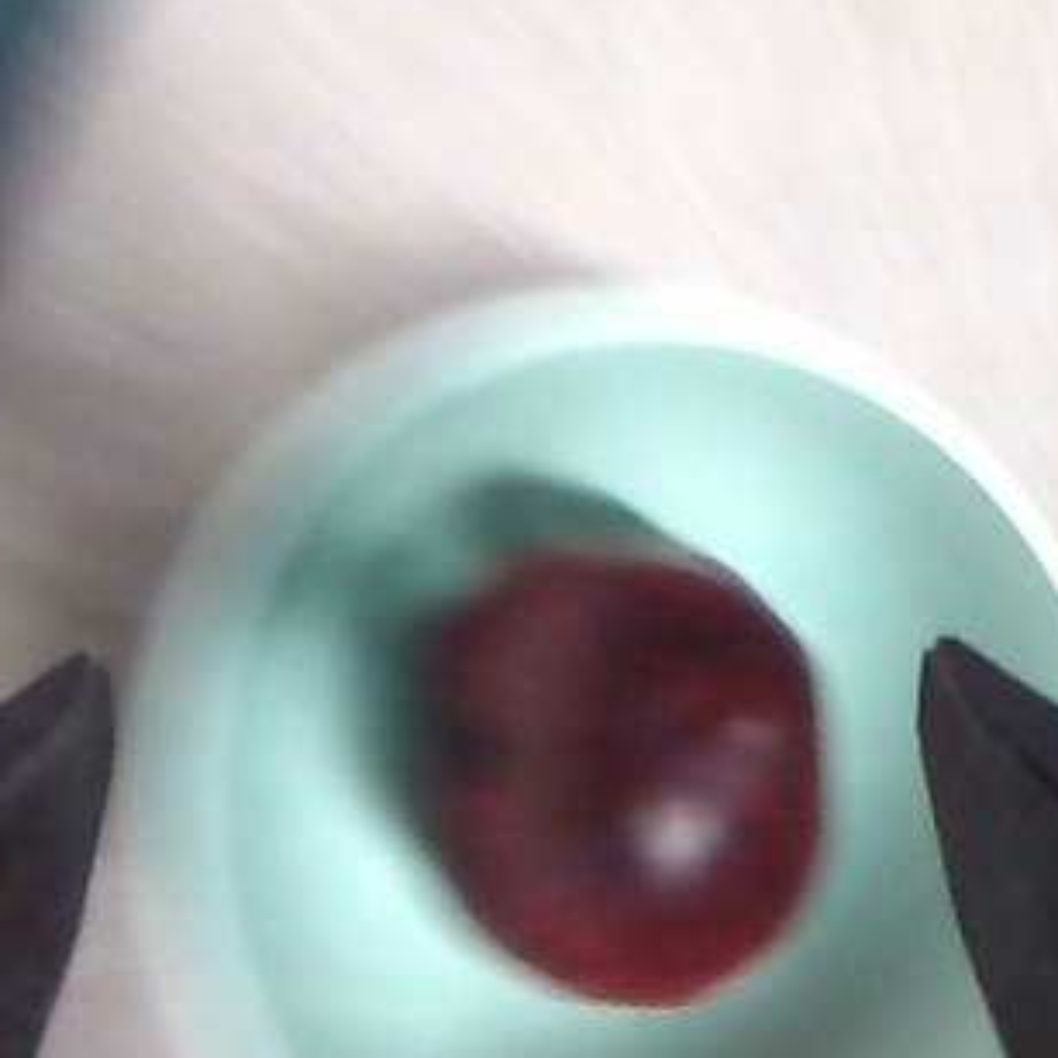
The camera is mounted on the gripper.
Is the width of the red fruit above 10 centimeters?
=> No
So how far away from us is the red fruit in this picture in cm?
=> 19.2 centimeters
